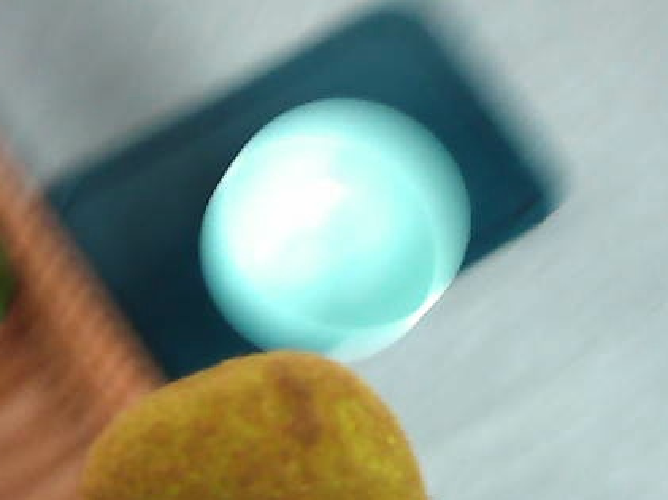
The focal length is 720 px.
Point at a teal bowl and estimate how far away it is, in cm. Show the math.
Location: (337, 223)
Opposite edges: (236, 328), (430, 134)
Span in pixels = √((430 - 236)² + (328 - 134)²) = 274 px
Real span ≈ 16.1 cm
Depth = focal length × real span / span in pixels = 720 × 16.1 / 274 = 42.3 cm
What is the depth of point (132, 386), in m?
0.332
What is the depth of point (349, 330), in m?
0.377
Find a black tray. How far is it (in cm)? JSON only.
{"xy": [132, 207], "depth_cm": 40.6}
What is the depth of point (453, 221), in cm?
41.3
